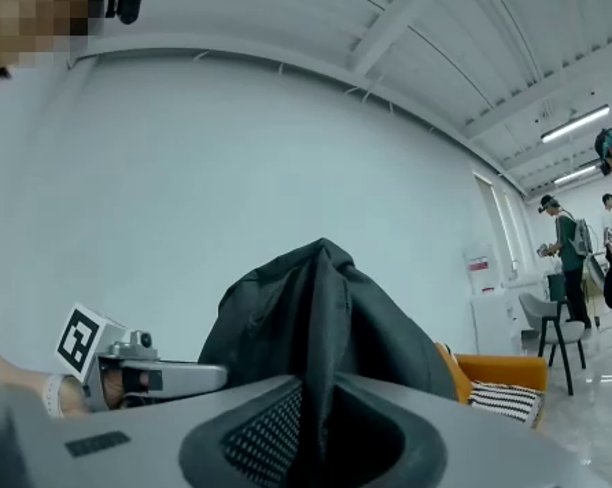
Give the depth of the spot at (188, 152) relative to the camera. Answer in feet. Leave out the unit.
2.8

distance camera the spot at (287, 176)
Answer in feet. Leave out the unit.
3.4

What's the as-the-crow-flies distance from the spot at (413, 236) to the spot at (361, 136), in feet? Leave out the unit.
2.6

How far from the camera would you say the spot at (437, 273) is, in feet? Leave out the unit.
4.3

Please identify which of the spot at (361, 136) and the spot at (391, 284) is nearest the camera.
spot at (391, 284)

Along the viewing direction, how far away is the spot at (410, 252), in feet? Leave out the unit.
4.1

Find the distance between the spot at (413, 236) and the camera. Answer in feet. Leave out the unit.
4.3

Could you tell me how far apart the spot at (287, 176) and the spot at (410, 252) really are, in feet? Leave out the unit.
2.9

